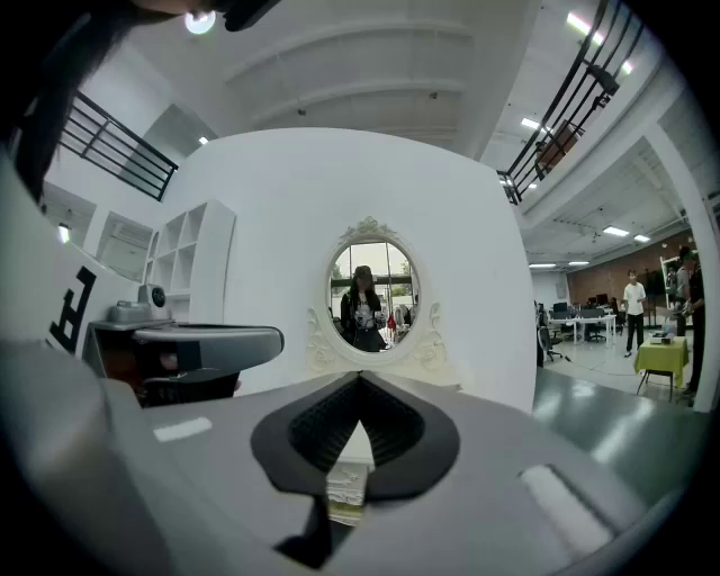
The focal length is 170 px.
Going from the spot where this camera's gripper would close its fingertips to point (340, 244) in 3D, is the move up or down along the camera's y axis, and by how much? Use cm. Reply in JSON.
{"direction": "up", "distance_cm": 25.4}

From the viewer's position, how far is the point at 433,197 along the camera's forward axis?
83.4 centimetres

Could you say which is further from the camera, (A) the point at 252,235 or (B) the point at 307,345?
(A) the point at 252,235

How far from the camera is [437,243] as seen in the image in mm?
785

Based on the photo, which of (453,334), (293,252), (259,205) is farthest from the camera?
(259,205)

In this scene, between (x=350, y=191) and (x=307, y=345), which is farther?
(x=350, y=191)

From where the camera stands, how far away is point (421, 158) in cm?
90.6

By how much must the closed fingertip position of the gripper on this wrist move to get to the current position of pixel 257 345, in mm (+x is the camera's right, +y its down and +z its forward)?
(-68, -9, 1)

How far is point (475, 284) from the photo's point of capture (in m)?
0.73

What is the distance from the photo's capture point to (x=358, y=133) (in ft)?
3.41

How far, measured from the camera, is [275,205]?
100.8 centimetres

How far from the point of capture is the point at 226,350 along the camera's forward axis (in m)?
0.09

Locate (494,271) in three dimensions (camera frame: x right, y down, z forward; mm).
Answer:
(680, -70, 735)

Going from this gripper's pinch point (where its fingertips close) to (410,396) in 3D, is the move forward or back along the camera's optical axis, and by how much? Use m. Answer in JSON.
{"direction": "back", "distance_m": 0.039}

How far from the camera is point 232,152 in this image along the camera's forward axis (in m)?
1.27

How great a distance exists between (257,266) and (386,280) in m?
0.78

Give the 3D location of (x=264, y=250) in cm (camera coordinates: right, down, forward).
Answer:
(-59.3, -21.7, 95.8)

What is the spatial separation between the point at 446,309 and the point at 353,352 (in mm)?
464

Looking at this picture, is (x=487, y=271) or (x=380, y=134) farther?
(x=380, y=134)

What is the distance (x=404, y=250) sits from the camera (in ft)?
2.57

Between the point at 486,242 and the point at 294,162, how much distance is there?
1386 millimetres

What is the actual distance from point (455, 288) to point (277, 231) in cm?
104.5

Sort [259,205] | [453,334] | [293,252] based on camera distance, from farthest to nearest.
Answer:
[259,205] > [293,252] > [453,334]

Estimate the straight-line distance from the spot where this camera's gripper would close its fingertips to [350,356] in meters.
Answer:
0.68

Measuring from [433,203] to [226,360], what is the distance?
1.01m

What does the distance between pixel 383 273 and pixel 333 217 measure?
417mm

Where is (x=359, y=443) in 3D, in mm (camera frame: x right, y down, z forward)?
(-6, 607, 510)
